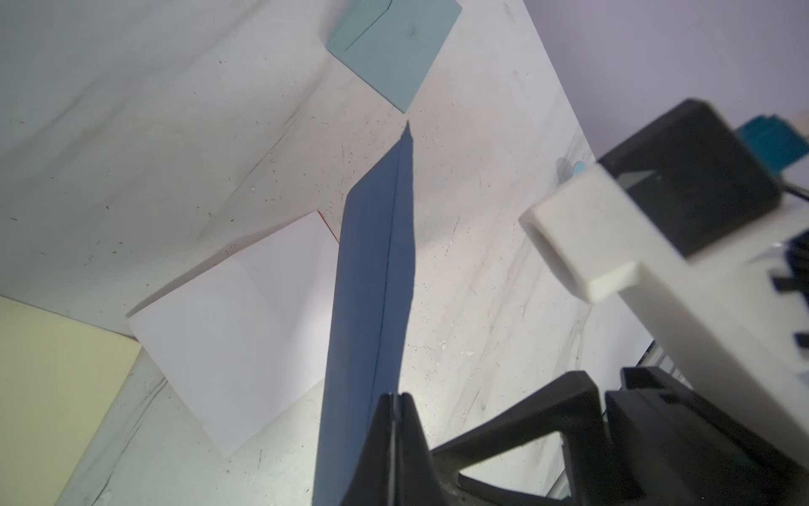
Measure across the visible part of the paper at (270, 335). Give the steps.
Physical size ~ 12.9 cm
Edge pixels: (219, 264), (309, 388)
Size in pixels = sqrt((309 - 219)**2 + (388 - 264)**2) = 153 px
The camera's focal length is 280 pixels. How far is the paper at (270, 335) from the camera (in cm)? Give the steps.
Distance from the camera = focal length * physical size / size in pixels = 280 * 12.9 / 153 = 23.6 cm
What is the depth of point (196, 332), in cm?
23.0
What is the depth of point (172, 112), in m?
0.251
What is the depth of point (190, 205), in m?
0.244
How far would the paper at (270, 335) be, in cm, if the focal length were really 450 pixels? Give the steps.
Distance from the camera = focal length * physical size / size in pixels = 450 * 12.9 / 153 = 37.9 cm
